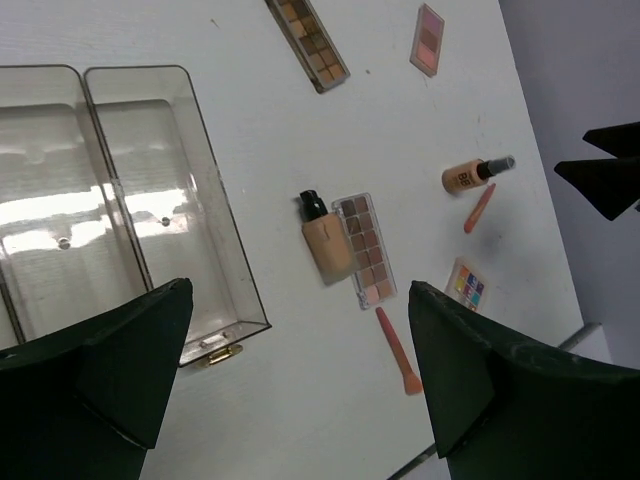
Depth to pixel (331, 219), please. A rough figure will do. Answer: 412 mm
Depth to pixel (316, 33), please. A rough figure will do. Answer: 465 mm
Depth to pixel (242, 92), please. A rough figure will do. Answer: 408 mm
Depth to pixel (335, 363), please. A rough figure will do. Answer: 425 mm
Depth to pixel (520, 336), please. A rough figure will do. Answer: 91 mm
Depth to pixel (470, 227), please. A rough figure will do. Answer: 580 mm
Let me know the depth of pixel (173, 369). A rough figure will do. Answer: 132 mm
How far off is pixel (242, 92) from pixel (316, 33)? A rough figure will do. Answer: 134 mm
